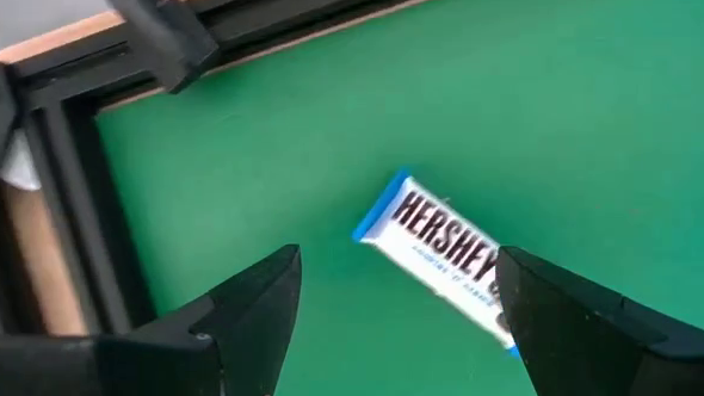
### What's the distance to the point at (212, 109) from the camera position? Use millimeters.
159 mm

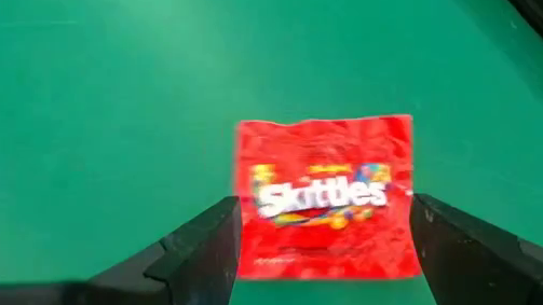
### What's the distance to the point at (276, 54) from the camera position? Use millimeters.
186 mm

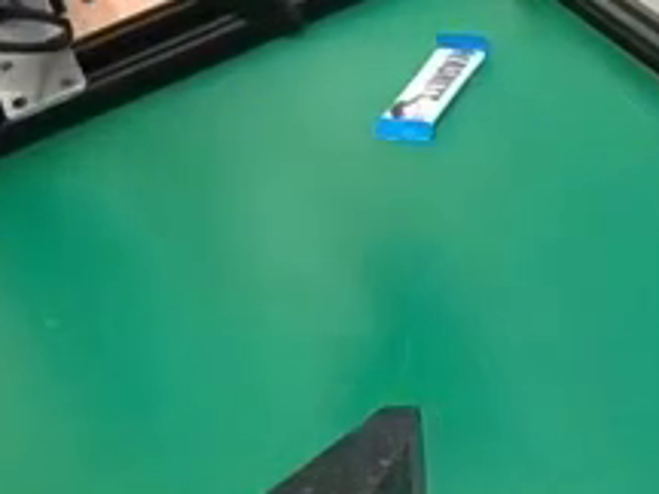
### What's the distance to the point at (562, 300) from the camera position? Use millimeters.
423 mm

